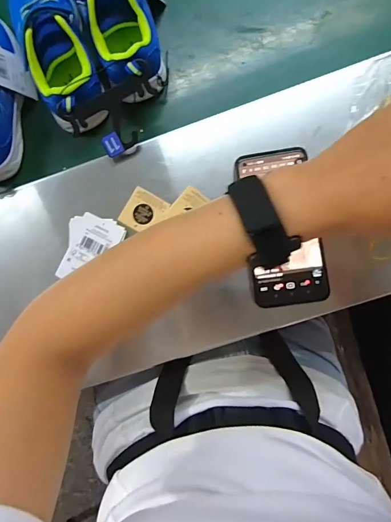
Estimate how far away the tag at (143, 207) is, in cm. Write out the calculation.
Edges: (154, 194), (130, 233)
Physical size: about 5.0 cm
Size in the image = sqrt((154 - 130)^2 + (233 - 194)^2) = 46 px
Focal length: about 340 px
Depth = focal length * physical size / size in the image = 340 * 5.0 / 46 = 37.0 cm
